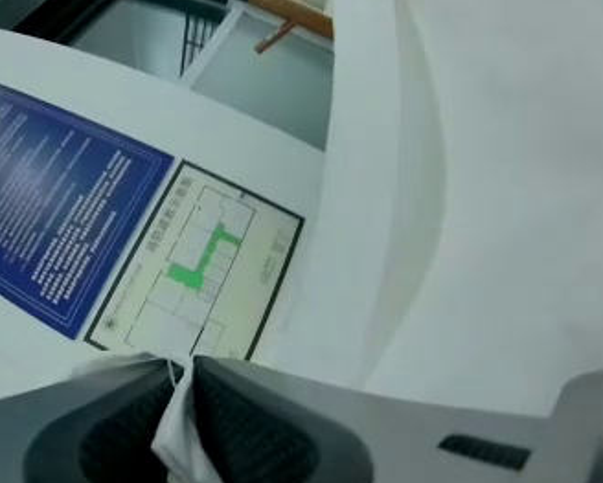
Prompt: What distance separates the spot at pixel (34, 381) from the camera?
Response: Approximately 8.8 inches.

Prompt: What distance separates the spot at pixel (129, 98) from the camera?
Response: Approximately 14.2 inches.

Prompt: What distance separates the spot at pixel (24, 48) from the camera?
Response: Approximately 10.9 inches.

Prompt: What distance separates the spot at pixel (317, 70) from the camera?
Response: Approximately 44.2 inches.

